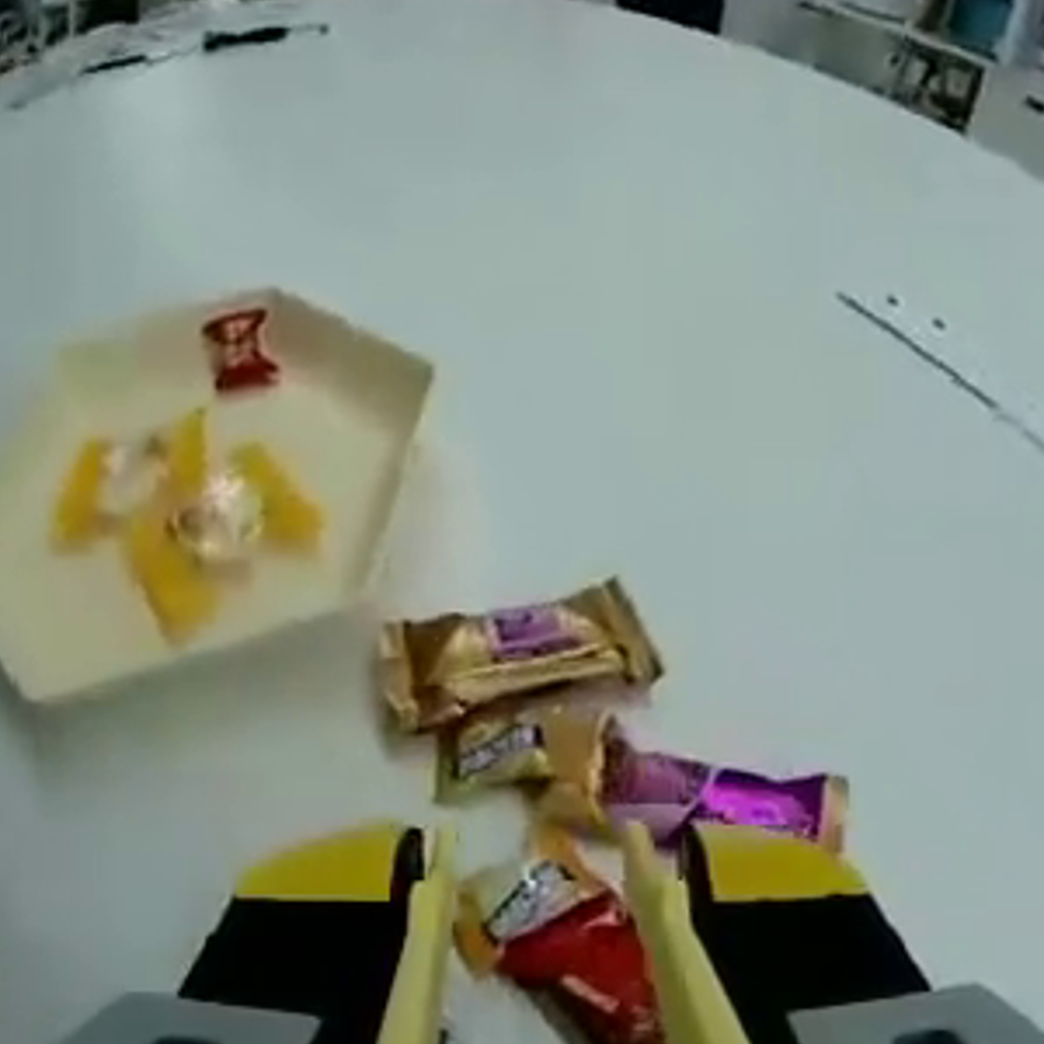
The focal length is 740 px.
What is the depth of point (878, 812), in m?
0.20
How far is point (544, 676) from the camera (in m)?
0.22
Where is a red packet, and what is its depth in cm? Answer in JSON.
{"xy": [241, 360], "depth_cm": 31.1}
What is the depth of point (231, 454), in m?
0.26
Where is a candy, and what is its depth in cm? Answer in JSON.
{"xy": [457, 662], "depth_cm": 21.3}
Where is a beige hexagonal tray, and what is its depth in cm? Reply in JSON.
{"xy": [64, 621], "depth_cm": 22.3}
